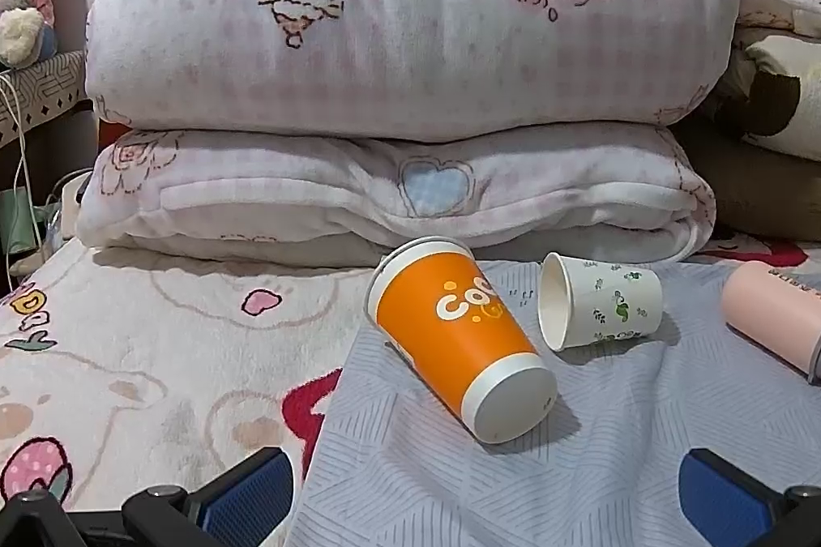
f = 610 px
If a person has spotted the orange cup at (433, 300), is looking leftward in the picture the right advice for finding the pink bottle at (797, 322)?
(1) yes
(2) no
2

Counting pixel columns from the left edge, does the white paper cup at (591, 300) sit in a lower-numbered column than the pink bottle at (797, 322)?
(1) yes
(2) no
1

Seen through the front of a slide of this image, which side holds the white paper cup at (591, 300), left or right?
(1) left
(2) right
2

